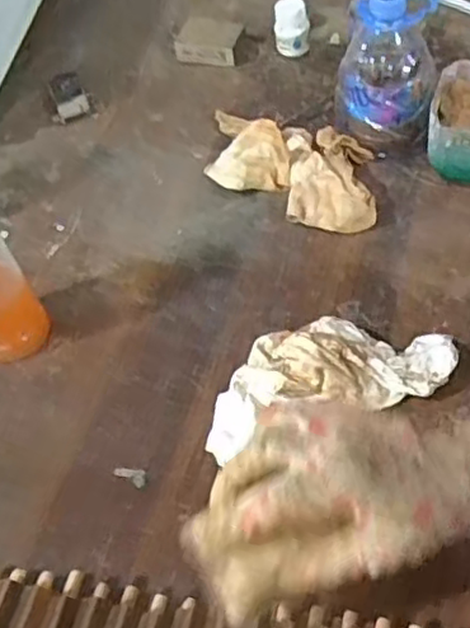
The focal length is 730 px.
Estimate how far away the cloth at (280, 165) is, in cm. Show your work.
Edge pixels: (204, 169), (376, 200)
Actual size ≈ 16.2 cm
Apparent size = √((376 − 204)² + (200 − 169)²) = 175 px
Depth = focal length × actual size ÷ apparent size = 730 × 16.2 ÷ 175 = 67.6 cm
